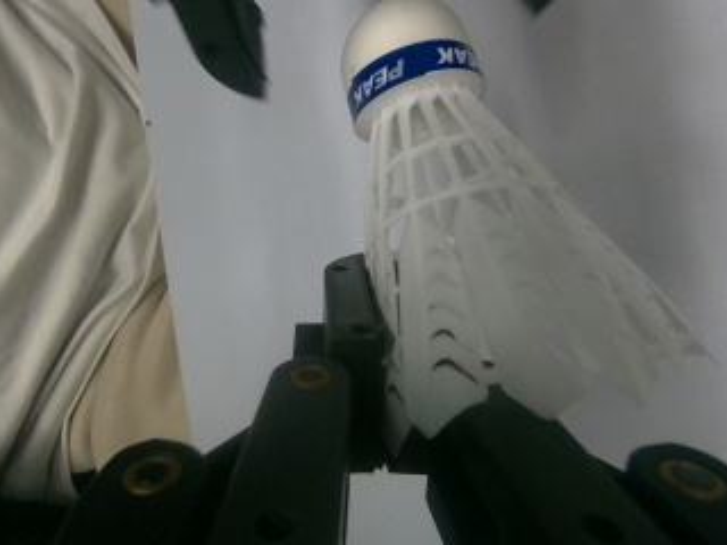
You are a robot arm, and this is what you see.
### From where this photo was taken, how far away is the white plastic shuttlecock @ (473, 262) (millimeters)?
approximately 81mm

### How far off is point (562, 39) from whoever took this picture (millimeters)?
approximately 181mm

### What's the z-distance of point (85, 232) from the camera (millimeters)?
approximately 231mm

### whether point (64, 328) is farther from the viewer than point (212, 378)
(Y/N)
Y

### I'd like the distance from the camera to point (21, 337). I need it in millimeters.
approximately 221mm

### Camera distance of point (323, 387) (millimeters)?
approximately 72mm

